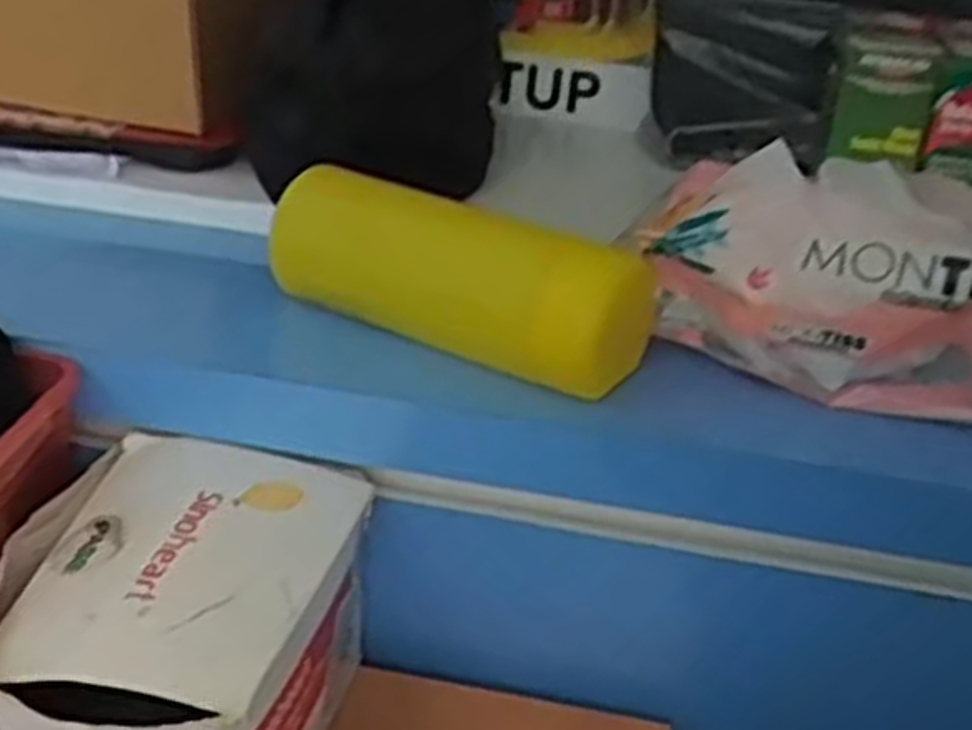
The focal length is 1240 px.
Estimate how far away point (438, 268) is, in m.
0.535
